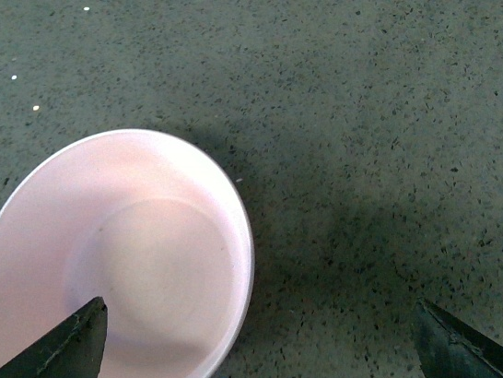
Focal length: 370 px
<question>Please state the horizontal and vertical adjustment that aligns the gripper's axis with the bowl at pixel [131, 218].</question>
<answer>You'd move 2.4 inches to the left and 1.1 inches down.</answer>
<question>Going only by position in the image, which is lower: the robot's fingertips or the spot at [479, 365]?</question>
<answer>In the image, the spot at [479, 365] appears lower than the robot's fingertips.</answer>
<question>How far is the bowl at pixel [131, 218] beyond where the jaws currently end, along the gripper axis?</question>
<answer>About 3.9 inches, forward only.</answer>
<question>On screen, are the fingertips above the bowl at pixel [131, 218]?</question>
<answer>No.</answer>
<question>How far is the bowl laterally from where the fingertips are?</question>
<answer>It comes to 2.4 inches to the left.</answer>
